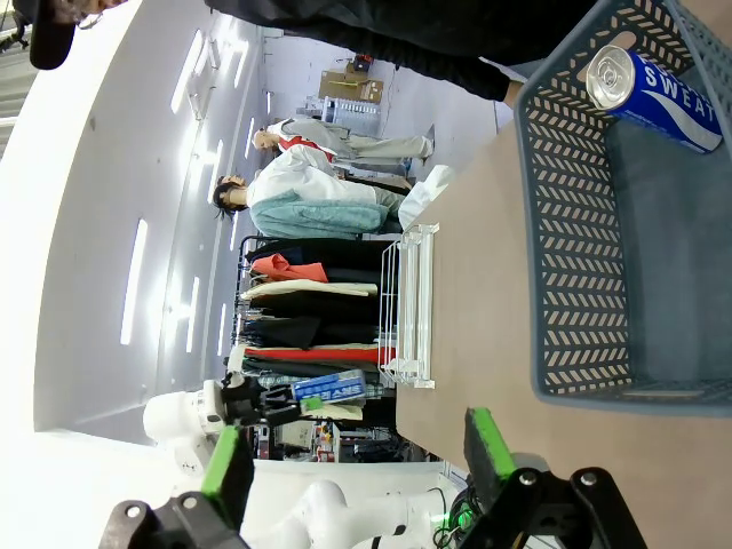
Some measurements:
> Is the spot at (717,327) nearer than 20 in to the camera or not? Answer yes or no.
yes
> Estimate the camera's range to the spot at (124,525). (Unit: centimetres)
The camera sees the spot at (124,525) at a depth of 7.8 cm.
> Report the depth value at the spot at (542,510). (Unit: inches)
The spot at (542,510) appears at a camera distance of 3.4 in.
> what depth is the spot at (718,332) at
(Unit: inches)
Looking through the camera, the spot at (718,332) is about 10.5 in away.
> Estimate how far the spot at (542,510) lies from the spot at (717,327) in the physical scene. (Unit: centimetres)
The distance separating the spot at (717,327) and the spot at (542,510) is roughly 32.7 cm.
